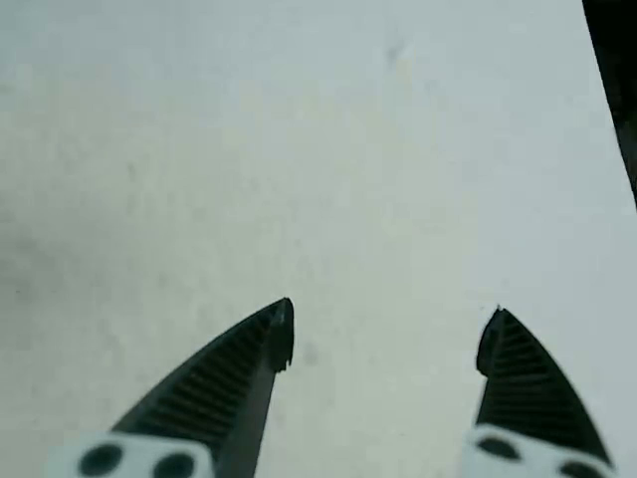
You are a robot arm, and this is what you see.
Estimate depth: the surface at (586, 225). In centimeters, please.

37.6 centimeters

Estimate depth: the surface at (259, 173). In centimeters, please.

30.2 centimeters

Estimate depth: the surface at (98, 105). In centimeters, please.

27.9 centimeters

